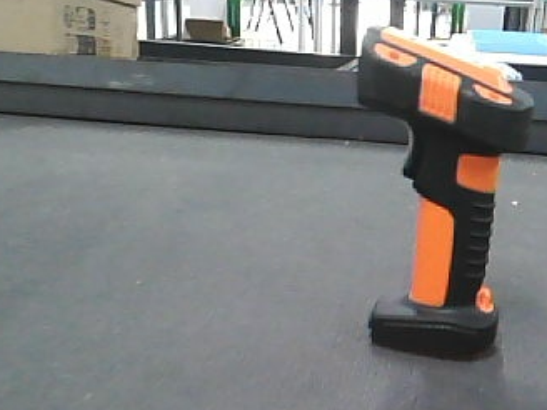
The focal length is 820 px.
closest to lens, the spot at pixel [526, 322] or the spot at pixel [219, 184] ... the spot at pixel [526, 322]
nearer to lens (the scanner at [444, 200] / the spot at pixel [54, 62]) ... the scanner at [444, 200]
viewer distance to the spot at pixel [94, 142] ... 99.5 cm
the spot at pixel [366, 340] distance from lens ... 50.9 cm
the spot at pixel [95, 114] depth from viewpoint ... 110.2 cm
